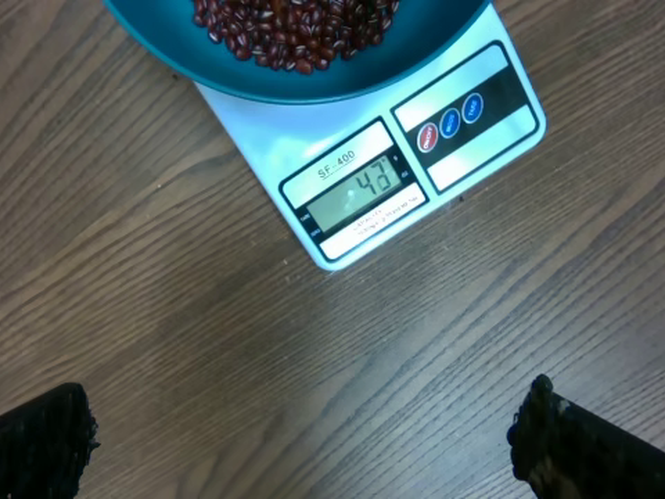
What is the depth value of point (3, 207)?
Answer: 0.260 meters.
Out of point (545, 394) and point (324, 178), which one is the farther away?
Answer: Point (324, 178).
Out of point (578, 465) and point (438, 237), which one is the farther away?
Answer: Point (438, 237).
If I drew a straight line from point (3, 207) to point (111, 334), how long would it be?
Answer: 0.100 meters.
When you look at this picture and think about how far things are from the camera, which would you say is nearer, point (71, 395) or point (111, 334)?
Answer: Point (71, 395).
